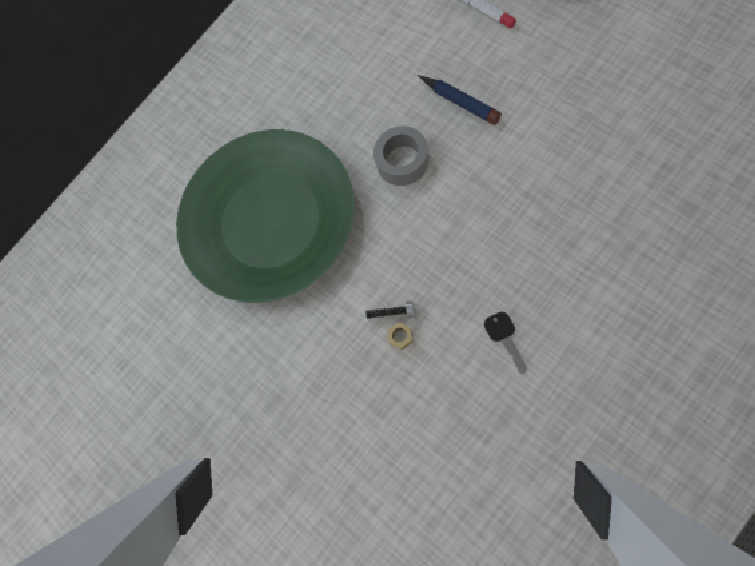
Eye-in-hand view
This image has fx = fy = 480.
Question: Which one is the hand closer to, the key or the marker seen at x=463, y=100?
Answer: the key

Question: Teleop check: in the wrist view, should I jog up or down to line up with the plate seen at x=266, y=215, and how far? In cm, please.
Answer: up: 8.0 cm

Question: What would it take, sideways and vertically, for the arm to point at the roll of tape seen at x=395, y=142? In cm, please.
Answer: right: 0.3 cm, up: 14.7 cm

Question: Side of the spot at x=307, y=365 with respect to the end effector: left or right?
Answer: left

